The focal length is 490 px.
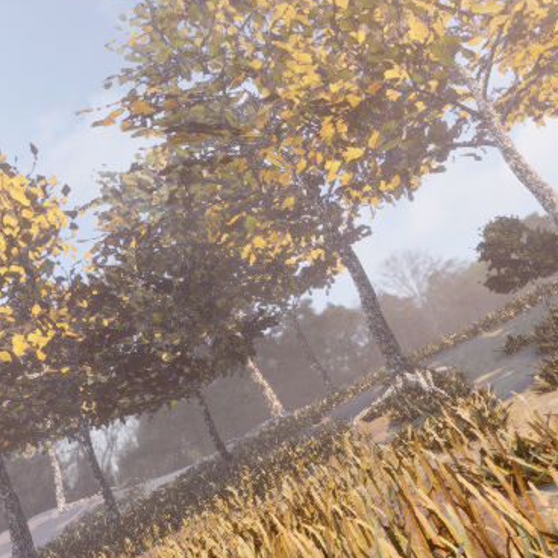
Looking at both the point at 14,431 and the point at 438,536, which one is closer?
the point at 438,536

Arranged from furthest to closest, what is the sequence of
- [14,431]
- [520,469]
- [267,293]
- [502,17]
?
[267,293] > [14,431] > [502,17] > [520,469]

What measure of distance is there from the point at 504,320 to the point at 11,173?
139 feet

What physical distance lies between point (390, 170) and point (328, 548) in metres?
32.6

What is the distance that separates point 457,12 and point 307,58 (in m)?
8.58

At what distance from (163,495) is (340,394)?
18.2m

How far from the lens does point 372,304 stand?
3529 cm

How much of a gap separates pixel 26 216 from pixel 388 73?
101 ft

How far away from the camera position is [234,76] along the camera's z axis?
1151 inches

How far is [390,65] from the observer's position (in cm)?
2848

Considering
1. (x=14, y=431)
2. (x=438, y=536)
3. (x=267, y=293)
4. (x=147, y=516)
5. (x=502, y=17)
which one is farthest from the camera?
(x=267, y=293)

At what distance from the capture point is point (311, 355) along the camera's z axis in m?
51.0

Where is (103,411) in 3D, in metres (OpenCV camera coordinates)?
(-12.40, 9.29, 33.58)

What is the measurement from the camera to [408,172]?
134ft

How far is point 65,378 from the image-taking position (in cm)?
4306

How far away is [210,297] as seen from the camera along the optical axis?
38.7 m

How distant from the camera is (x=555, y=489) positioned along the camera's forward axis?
319 inches

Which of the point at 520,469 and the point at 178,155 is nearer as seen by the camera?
the point at 520,469

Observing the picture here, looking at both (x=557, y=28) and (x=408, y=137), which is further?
(x=408, y=137)

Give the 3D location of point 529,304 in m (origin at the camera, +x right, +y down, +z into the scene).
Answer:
(17.77, 1.73, 35.84)

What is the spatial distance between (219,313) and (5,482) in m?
21.6

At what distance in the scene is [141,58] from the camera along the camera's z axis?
36619 mm

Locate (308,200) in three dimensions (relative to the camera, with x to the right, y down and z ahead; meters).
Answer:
(2.18, -6.13, 37.86)
